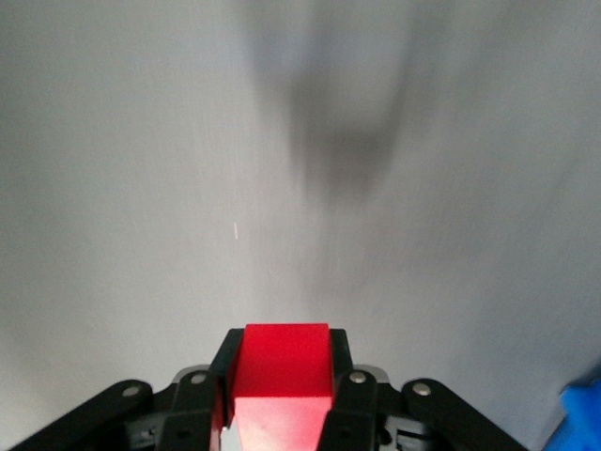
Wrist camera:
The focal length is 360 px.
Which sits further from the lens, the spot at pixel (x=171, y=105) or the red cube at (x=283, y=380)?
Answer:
the spot at pixel (x=171, y=105)
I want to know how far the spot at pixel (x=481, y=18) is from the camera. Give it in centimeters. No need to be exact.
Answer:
Depth: 16 centimeters.
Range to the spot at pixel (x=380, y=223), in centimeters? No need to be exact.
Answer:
Somewhere near 22 centimeters.
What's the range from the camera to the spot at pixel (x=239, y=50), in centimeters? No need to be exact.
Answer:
Maybe 17 centimeters.
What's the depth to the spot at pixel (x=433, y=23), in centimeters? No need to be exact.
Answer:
Close to 16 centimeters.
